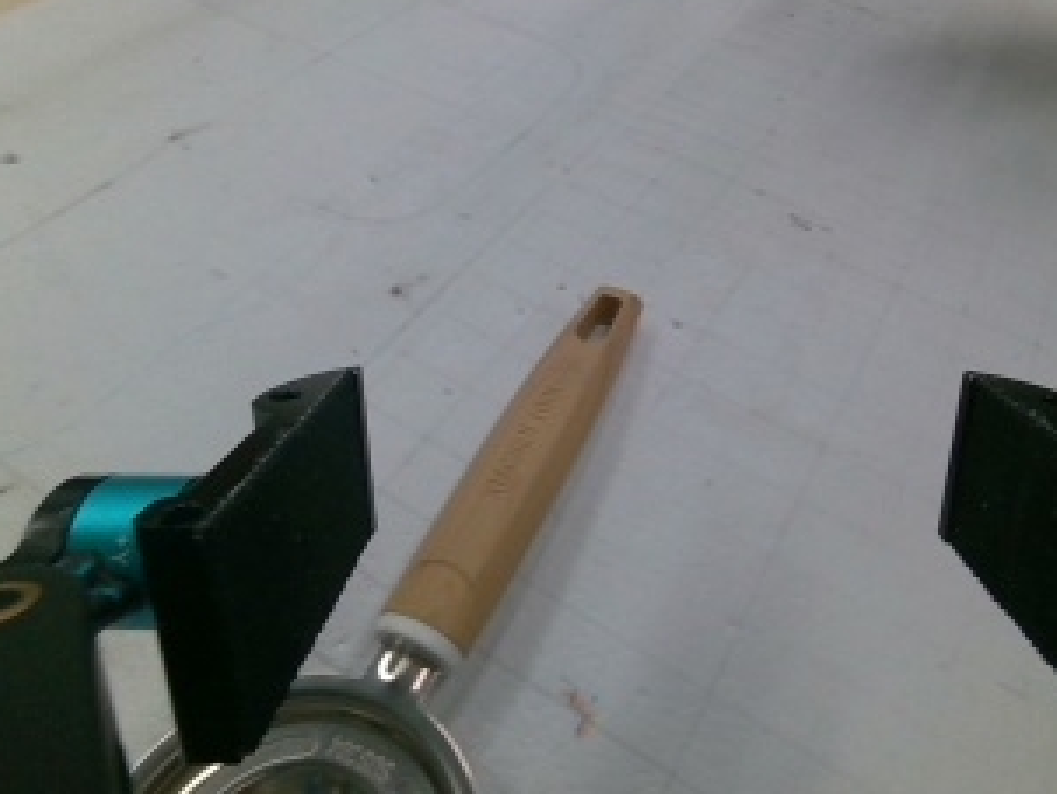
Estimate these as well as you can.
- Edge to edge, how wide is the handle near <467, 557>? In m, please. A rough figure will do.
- 0.02 m
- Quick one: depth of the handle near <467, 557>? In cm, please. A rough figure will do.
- 17 cm
